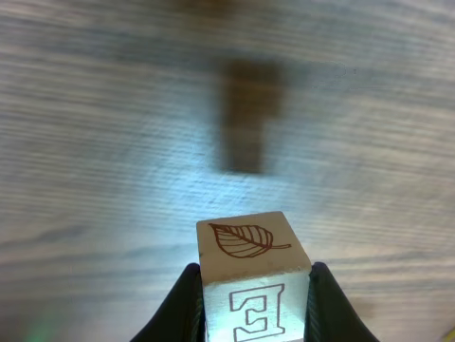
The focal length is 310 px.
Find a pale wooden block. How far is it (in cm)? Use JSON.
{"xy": [255, 264], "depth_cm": 8.4}
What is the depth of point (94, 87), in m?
0.112
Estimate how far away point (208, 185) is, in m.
0.138
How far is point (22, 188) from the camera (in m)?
0.136
